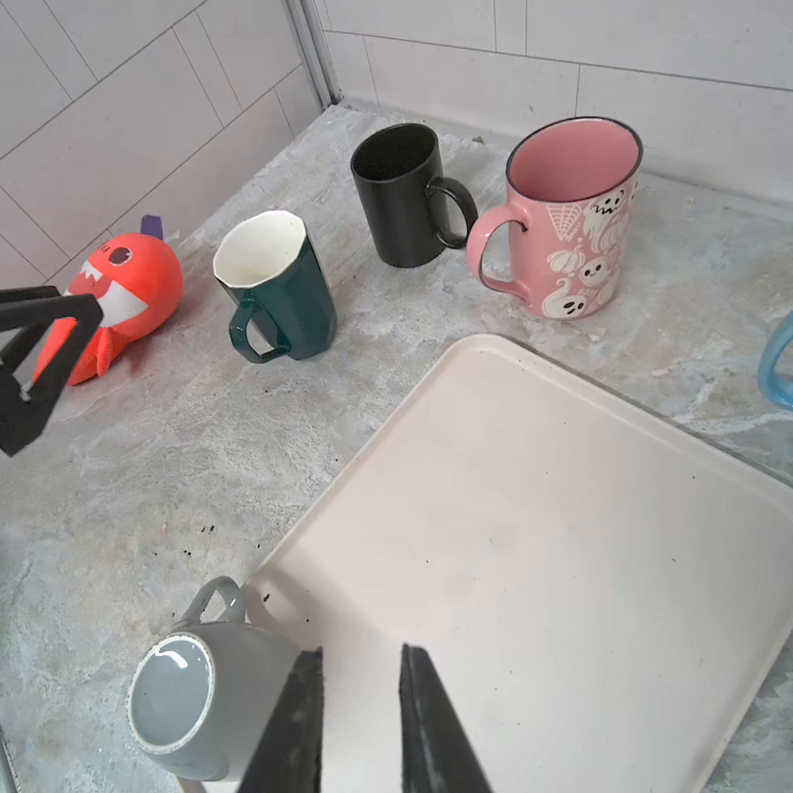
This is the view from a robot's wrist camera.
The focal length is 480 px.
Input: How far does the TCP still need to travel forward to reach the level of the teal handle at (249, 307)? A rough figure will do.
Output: 32 cm
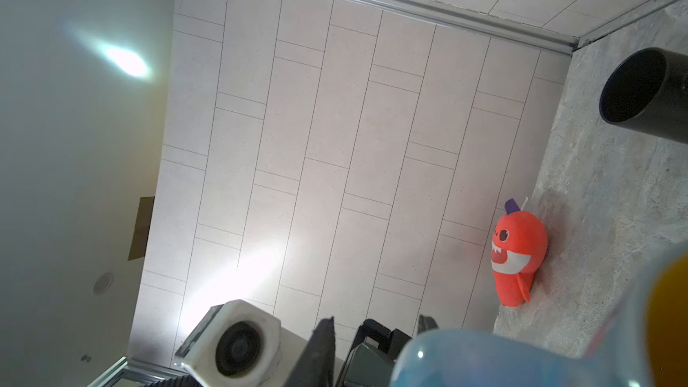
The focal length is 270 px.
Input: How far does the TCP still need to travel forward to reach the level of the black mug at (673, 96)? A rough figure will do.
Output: 22 cm
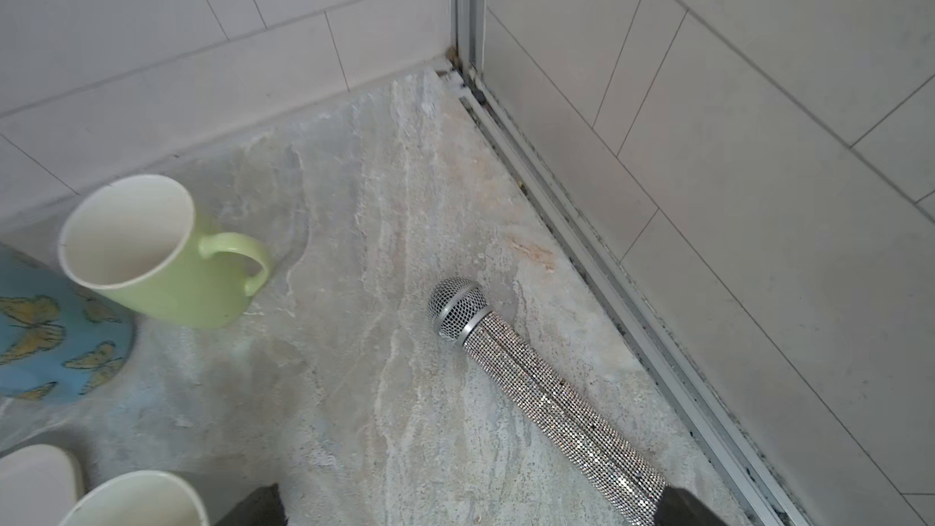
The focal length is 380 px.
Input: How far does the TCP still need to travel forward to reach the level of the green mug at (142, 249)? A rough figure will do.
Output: 20 cm
